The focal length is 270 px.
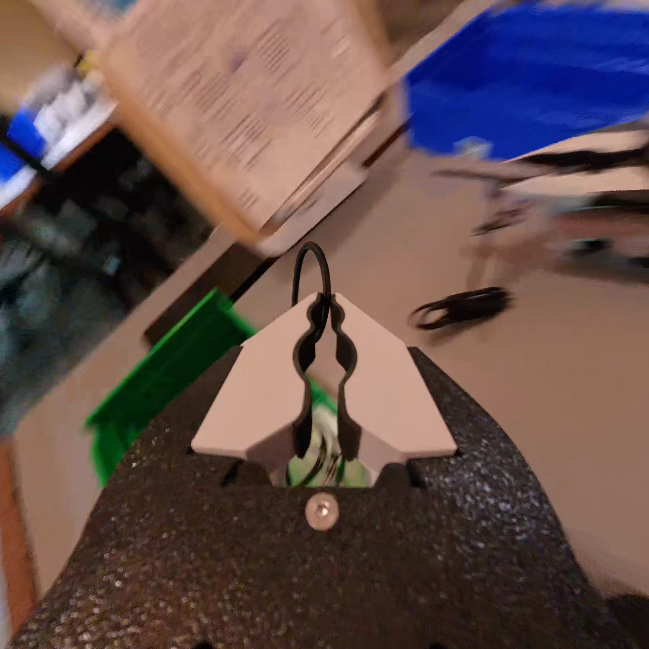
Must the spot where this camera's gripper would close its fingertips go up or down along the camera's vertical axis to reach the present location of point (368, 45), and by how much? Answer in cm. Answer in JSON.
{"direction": "up", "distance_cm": 37.4}

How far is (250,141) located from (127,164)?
5.536 feet

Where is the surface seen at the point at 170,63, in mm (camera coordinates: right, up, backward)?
(-159, 270, -281)

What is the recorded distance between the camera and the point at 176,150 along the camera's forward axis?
303 mm

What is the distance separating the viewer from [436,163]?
467 mm

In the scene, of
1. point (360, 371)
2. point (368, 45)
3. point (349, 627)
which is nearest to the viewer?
point (349, 627)

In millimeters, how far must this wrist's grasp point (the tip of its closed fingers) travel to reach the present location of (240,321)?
191

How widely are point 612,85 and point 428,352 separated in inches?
18.66

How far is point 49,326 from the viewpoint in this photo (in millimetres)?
1849

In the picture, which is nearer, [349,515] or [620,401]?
[349,515]

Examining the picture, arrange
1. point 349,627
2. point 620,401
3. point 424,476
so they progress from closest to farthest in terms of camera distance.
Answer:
point 349,627, point 424,476, point 620,401

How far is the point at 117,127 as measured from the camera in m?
1.24

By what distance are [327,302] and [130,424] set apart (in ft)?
1.19

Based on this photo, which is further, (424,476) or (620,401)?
(620,401)

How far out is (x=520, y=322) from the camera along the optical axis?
0.32 m

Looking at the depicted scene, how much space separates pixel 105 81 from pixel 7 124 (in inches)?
57.07

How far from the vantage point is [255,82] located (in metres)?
0.32

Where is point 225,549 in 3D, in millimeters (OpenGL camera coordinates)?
(-16, -37, -45)

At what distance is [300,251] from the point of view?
0.619ft

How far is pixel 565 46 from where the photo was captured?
404mm

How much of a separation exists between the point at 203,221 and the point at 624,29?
1929 millimetres

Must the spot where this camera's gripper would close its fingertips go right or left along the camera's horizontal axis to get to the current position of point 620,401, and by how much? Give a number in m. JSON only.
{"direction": "right", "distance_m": 0.286}

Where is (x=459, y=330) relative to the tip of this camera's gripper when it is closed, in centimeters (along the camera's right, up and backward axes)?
(16.8, -2.1, -18.5)

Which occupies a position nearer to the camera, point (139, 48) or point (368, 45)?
point (139, 48)

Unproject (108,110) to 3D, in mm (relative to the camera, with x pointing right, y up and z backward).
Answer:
(-900, 894, -1135)

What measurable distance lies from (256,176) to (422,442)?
37.1 cm

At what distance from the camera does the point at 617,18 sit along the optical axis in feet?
1.16
